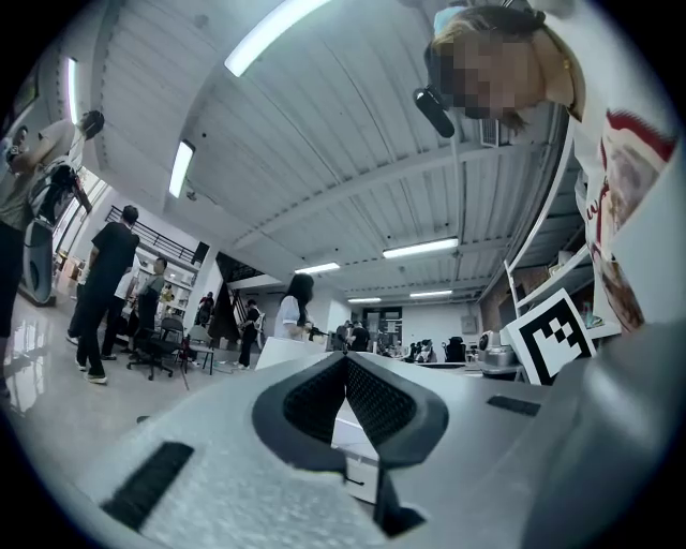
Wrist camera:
camera range to the spot at pixel (308, 233) (meters): 3.14
3D distance between the spot at pixel (247, 168) and the spot at pixel (487, 236) (meters): 4.35
depth at the spot at pixel (247, 168) (meters): 1.83
the spot at pixel (443, 342) vs the spot at pixel (393, 130) depth delta (meters): 3.54
the spot at pixel (421, 355) distance to camera (meters): 3.23
viewer distance to the spot at pixel (298, 252) (meters): 3.86
the spot at pixel (487, 236) camera range (meters): 2.59
